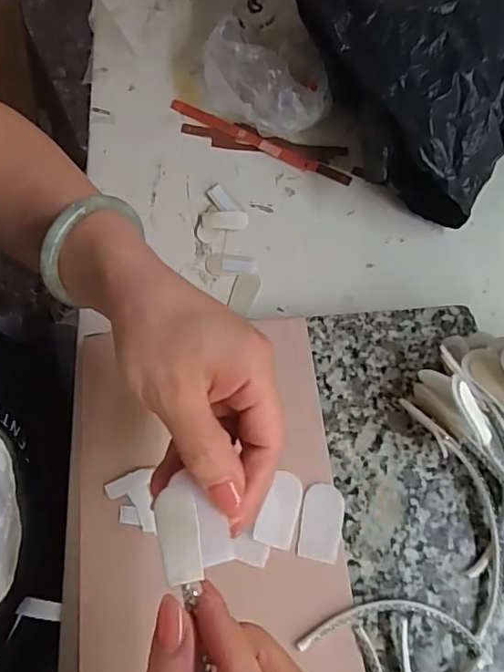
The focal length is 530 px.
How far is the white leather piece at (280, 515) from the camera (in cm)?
32.2
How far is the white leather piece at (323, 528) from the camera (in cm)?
32.2
